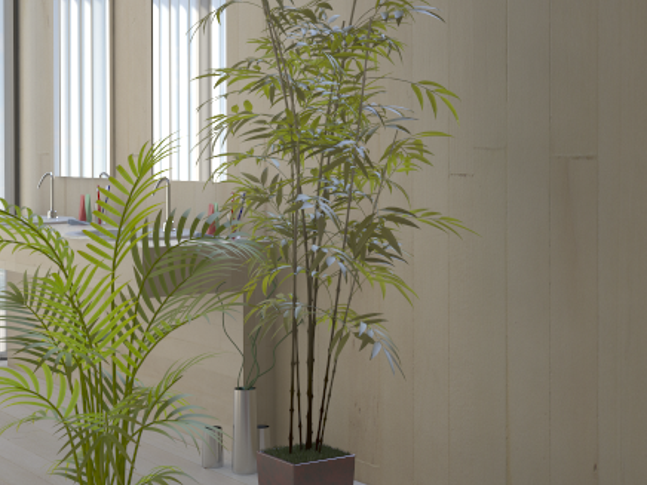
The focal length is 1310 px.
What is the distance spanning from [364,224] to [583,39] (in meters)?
0.77

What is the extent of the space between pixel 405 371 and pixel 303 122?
101cm

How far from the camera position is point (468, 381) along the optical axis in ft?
12.9

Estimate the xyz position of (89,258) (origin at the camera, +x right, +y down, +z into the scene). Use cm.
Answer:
(-55, 4, 315)

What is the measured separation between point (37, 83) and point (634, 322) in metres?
4.17

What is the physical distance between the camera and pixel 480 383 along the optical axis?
389 centimetres

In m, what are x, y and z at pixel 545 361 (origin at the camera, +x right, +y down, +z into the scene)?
(0.62, 0.33, 3.65)

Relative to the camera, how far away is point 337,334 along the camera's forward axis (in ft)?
11.6

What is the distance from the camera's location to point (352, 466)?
366cm

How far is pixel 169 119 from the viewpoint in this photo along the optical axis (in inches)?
217

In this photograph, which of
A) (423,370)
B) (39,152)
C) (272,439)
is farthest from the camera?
(39,152)

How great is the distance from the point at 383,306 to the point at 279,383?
73 cm

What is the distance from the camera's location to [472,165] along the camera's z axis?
153 inches

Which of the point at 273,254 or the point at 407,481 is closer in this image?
the point at 273,254

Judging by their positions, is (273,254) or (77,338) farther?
(273,254)

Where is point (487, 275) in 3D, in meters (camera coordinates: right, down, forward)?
(0.48, 0.09, 3.84)

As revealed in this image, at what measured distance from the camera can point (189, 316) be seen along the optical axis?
9.98 ft

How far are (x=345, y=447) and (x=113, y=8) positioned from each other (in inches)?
97.7

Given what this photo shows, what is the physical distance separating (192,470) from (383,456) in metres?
0.72

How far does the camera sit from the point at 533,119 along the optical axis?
12.0 feet

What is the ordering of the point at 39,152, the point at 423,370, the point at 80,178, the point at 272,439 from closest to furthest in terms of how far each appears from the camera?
1. the point at 423,370
2. the point at 272,439
3. the point at 80,178
4. the point at 39,152

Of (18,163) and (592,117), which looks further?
(18,163)

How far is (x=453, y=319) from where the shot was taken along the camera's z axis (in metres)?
3.98
